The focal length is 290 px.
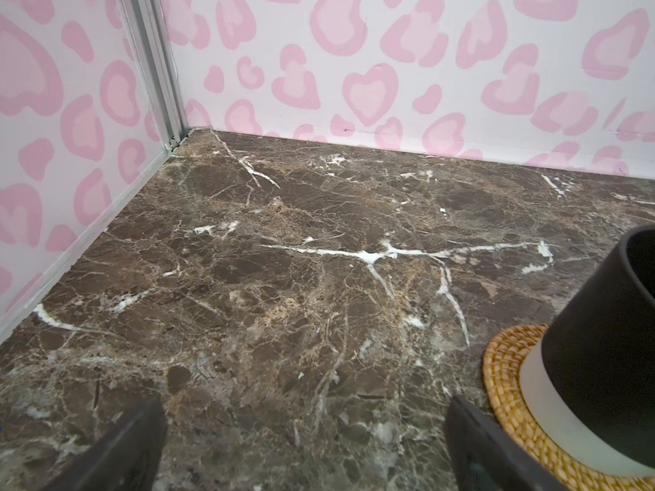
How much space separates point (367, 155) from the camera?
1.325ft

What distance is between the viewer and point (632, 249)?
0.512 feet

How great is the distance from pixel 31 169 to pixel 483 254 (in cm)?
43.7

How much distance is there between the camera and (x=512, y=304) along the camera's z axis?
255mm

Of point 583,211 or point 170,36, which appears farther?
point 170,36

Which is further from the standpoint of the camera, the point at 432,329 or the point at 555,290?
the point at 555,290

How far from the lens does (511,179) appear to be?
1.274ft

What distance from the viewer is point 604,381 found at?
14.5cm

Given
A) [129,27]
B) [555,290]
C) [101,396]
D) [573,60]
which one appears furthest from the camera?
[573,60]

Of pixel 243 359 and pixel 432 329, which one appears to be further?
pixel 432 329

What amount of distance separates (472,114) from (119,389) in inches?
18.79

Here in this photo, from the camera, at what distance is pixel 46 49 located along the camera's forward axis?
25.5 centimetres

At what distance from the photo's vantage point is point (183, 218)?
0.951 feet

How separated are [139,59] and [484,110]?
0.461m

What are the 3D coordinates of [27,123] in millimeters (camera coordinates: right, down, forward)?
(-278, -106, 247)

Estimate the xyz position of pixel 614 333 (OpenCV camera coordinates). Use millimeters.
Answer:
(122, 35, 137)

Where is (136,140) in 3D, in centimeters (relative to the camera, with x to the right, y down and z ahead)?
(-26.9, -13.8, 39.0)

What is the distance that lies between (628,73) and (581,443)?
0.414 meters

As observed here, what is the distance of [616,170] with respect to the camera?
0.429 metres

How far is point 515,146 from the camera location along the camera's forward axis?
0.439 meters

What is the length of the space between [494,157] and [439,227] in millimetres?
196

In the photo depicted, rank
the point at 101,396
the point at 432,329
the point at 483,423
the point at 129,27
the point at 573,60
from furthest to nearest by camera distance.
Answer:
the point at 573,60, the point at 129,27, the point at 432,329, the point at 101,396, the point at 483,423

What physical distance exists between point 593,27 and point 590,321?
0.365 m
